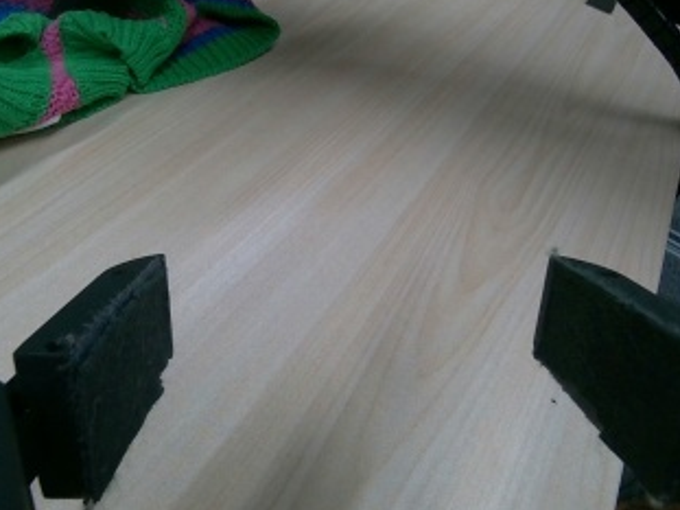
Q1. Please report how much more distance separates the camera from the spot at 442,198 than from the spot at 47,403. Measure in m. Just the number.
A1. 0.150

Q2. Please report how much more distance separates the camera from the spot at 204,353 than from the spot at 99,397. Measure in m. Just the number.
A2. 0.080

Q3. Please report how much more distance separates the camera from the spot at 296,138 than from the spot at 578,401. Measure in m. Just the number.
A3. 0.126

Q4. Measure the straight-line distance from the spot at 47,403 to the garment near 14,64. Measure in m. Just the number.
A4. 0.171

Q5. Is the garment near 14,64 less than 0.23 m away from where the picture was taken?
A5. yes

